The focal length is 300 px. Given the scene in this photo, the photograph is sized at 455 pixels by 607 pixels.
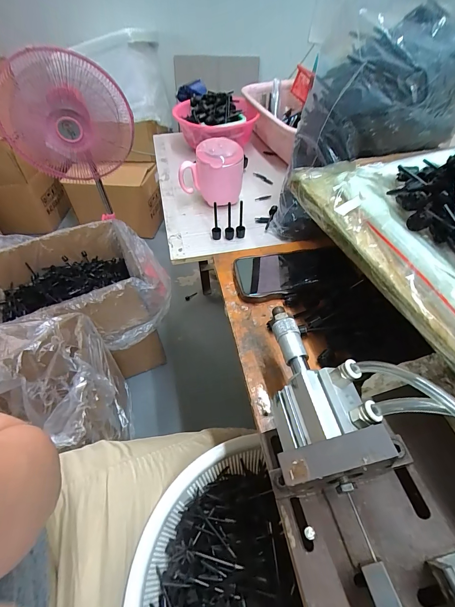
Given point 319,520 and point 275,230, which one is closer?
point 319,520

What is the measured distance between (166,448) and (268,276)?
330 millimetres

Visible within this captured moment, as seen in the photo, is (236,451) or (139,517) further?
(236,451)

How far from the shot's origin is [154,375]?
1.132m

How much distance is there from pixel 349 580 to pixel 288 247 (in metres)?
0.375

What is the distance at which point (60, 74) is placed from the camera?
0.740 metres

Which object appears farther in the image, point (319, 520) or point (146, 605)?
point (146, 605)

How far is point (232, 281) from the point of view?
1.400 ft

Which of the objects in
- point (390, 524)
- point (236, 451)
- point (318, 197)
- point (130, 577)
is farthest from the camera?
point (236, 451)

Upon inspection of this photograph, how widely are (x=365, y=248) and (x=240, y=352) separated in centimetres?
17.3

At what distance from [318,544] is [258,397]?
0.423 ft

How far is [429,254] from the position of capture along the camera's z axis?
23.1cm

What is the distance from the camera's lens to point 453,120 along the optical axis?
0.360 meters

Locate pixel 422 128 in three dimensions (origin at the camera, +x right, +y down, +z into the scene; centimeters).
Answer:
(22.8, -20.5, 35.0)

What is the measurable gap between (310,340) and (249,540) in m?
0.275

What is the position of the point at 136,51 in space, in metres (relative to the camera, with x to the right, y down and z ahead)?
(-0.340, -0.940, 1.118)

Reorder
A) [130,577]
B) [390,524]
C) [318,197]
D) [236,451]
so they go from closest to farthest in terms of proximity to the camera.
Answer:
[390,524] → [318,197] → [130,577] → [236,451]

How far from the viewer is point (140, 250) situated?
1.075 metres

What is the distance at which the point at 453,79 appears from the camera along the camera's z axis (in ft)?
1.033

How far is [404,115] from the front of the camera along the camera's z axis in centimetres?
33.3

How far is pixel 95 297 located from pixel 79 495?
1.639 ft

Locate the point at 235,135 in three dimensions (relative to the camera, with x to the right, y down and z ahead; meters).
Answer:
(0.017, -0.348, 0.623)

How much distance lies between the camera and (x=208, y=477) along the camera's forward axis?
0.452 meters
